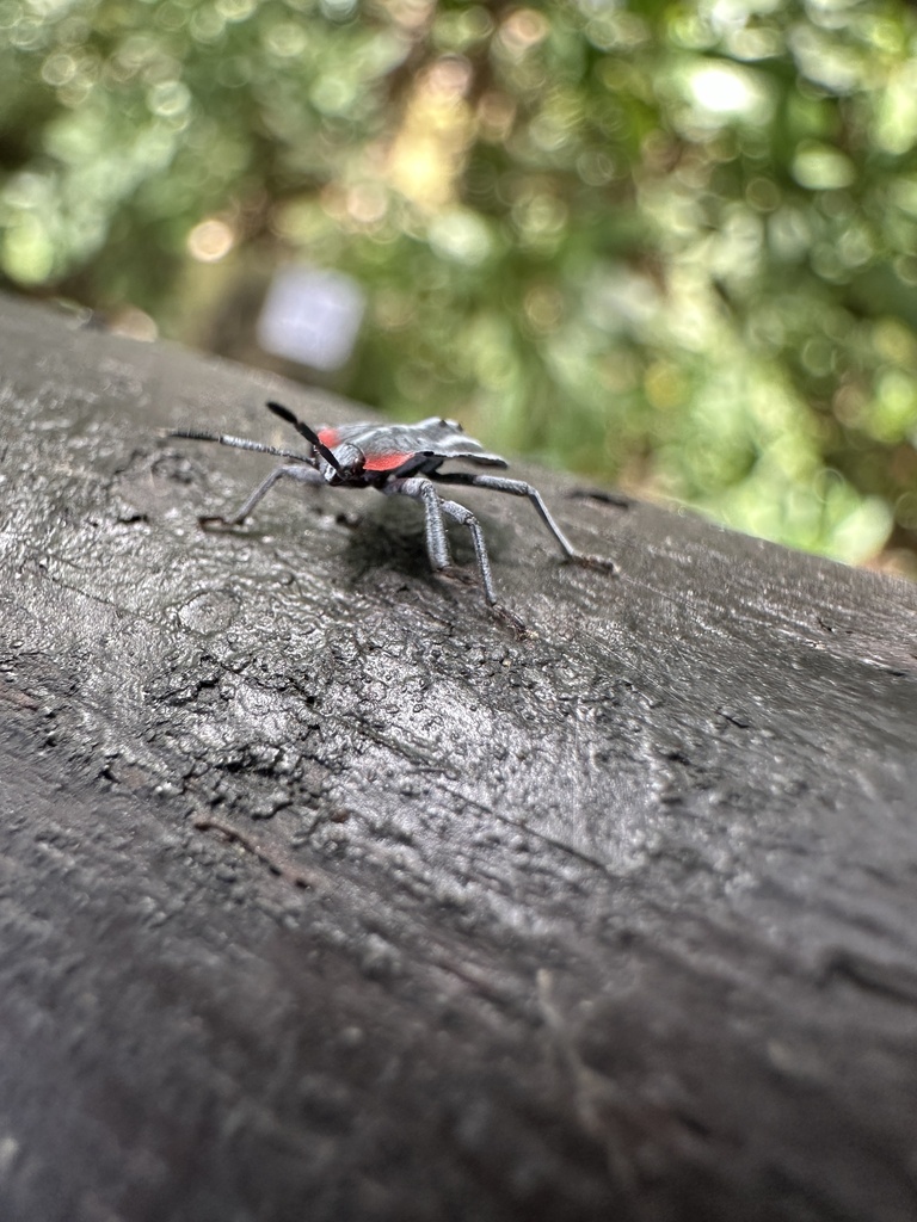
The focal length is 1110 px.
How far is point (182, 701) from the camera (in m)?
0.06
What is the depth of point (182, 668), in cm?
5.7
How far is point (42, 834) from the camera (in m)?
0.05
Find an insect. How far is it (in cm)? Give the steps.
Position in the image: (398, 475)
Edges: (170, 431), (610, 563)
Apparent span = sqrt((610 - 170)**2 + (563 - 431)**2) = 459 px
Actual span ~ 2.9 cm
Distance = focal length * actual span / apparent span = 1110 * 2.9 / 459 = 7.0 cm
